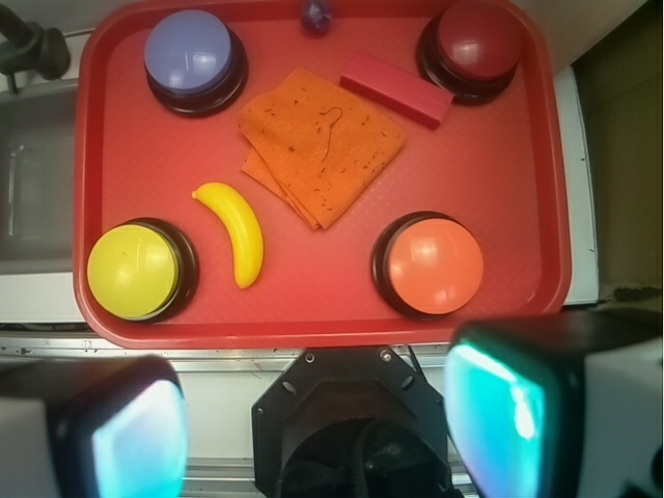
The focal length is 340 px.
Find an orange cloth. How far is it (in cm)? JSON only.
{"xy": [322, 145], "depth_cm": 26.7}
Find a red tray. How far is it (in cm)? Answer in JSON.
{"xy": [311, 301], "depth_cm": 28.1}
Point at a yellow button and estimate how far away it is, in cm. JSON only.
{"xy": [135, 269], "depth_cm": 24.5}
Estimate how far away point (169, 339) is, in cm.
26.4
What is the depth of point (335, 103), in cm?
26.8
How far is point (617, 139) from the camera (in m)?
0.26
